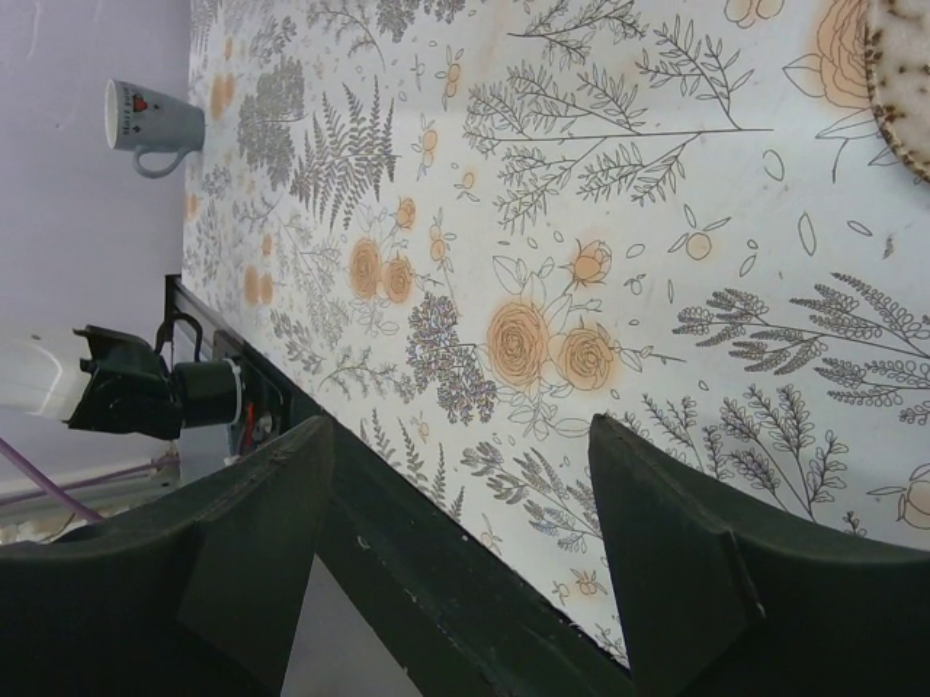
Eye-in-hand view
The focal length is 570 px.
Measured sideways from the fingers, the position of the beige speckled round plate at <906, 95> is 11.3 centimeters right.
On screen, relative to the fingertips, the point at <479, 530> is lower.
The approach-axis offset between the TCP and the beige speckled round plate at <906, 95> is 6.2 centimeters.
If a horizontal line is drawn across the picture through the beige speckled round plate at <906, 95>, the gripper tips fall below it.
